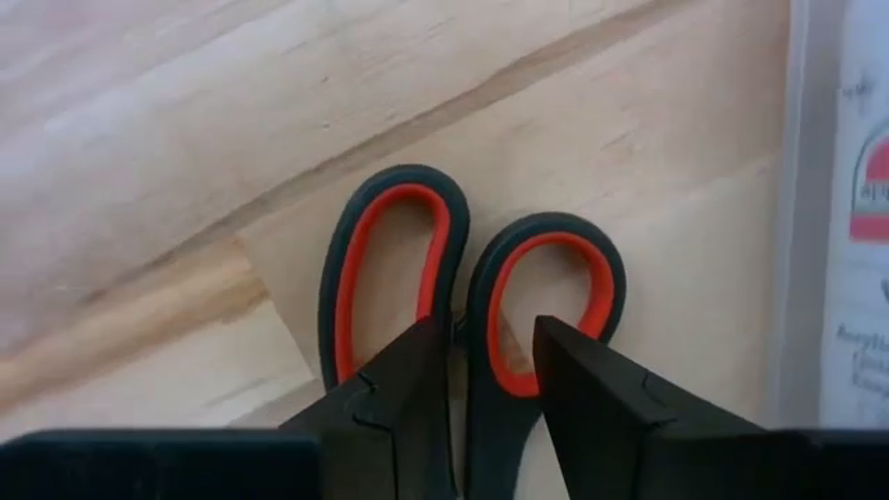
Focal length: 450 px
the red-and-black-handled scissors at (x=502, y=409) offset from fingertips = Right by 4 mm / down by 21 mm / back by 2 mm.
